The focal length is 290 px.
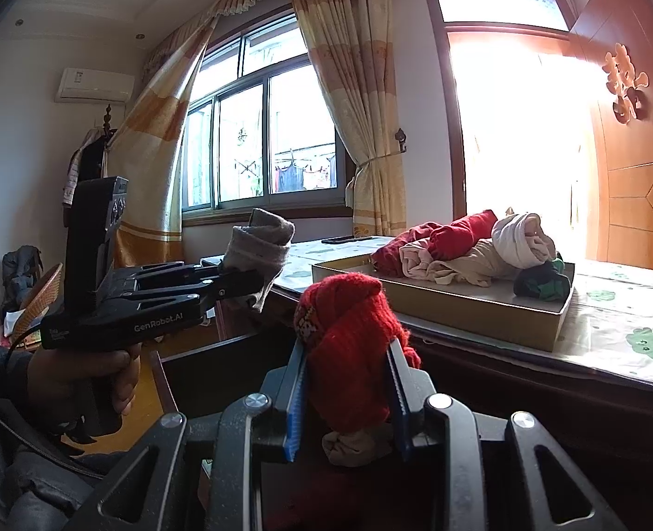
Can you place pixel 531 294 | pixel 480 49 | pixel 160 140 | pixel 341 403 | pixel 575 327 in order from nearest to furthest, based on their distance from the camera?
pixel 341 403 → pixel 575 327 → pixel 531 294 → pixel 480 49 → pixel 160 140

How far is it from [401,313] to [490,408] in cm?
12.8

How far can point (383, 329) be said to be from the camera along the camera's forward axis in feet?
0.345

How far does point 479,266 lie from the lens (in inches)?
13.78

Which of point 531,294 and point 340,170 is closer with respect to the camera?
point 531,294

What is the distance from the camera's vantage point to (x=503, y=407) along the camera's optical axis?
6.25 inches

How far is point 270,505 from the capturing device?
18.7 cm

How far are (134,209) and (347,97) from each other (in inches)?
65.07

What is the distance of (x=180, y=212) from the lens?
2.022m

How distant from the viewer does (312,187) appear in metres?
1.760

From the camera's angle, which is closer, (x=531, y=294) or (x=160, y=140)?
(x=531, y=294)

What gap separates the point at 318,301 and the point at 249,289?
0.198m

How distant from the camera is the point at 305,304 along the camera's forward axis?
11.3 centimetres

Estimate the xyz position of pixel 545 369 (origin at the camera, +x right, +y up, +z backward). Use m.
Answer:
(0.145, -0.068, -0.140)

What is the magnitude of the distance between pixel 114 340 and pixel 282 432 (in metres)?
0.191

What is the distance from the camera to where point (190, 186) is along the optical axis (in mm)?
2314

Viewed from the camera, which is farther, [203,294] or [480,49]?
[480,49]

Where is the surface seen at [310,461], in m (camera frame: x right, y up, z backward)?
(-0.019, -0.202, -0.246)

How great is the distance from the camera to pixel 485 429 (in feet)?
0.201

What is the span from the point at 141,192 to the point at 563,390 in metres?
2.320

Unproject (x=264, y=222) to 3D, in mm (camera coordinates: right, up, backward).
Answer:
(-65, 44, -291)

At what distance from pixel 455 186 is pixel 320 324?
141.3cm

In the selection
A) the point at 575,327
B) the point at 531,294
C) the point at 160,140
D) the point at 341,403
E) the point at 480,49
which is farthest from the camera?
the point at 160,140
